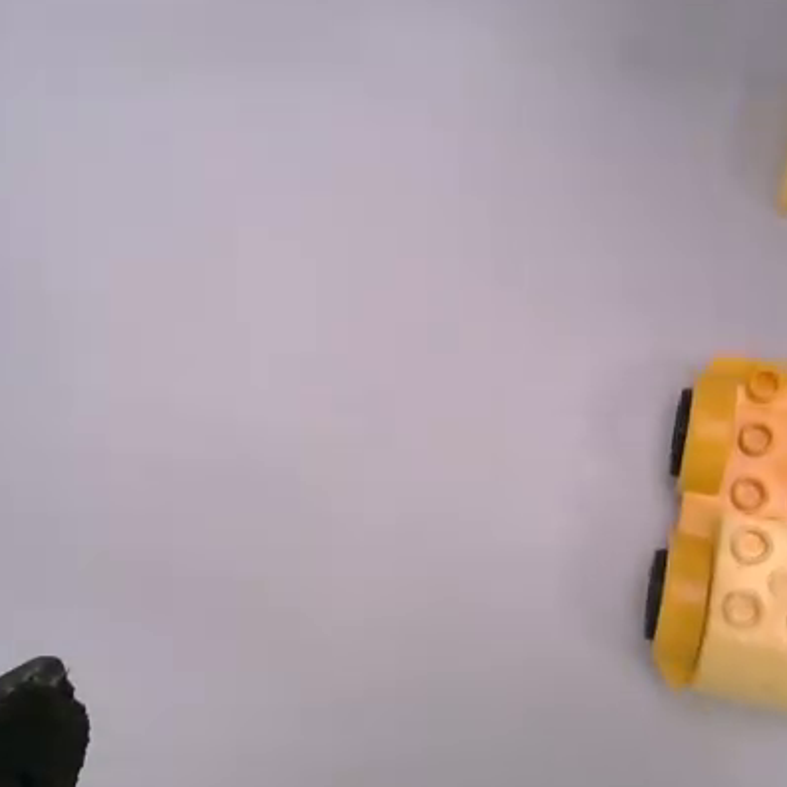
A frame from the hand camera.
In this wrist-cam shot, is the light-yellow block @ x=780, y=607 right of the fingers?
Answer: Yep.
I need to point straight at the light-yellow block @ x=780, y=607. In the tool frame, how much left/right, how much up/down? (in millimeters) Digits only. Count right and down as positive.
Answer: 83, 53
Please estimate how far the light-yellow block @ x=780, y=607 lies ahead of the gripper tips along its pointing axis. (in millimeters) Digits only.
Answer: 83
